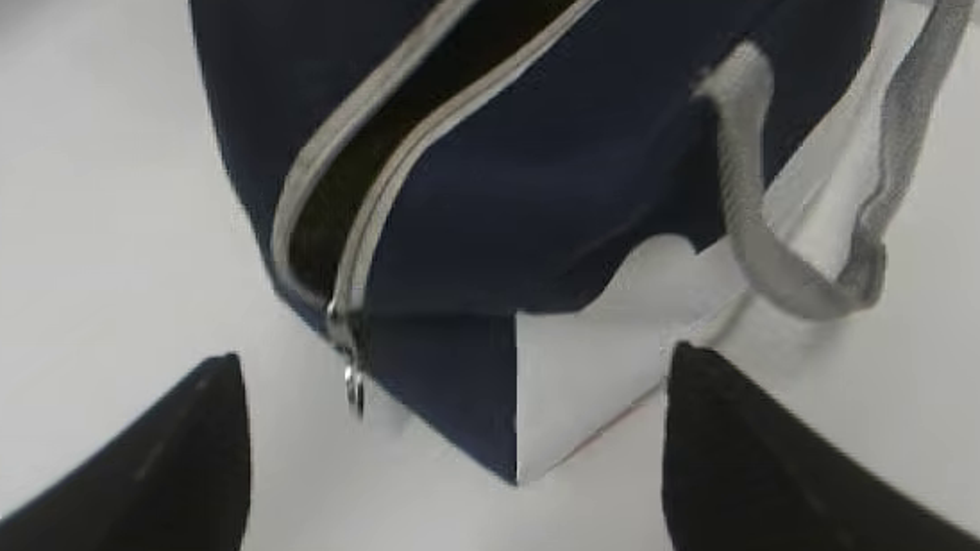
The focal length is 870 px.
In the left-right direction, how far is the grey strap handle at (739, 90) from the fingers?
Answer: 0.063m right
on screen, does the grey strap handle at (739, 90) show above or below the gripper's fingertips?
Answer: above
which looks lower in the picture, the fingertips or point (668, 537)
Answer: point (668, 537)
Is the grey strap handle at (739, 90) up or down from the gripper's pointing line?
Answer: up
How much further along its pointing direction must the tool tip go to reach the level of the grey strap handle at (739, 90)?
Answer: about 0.084m
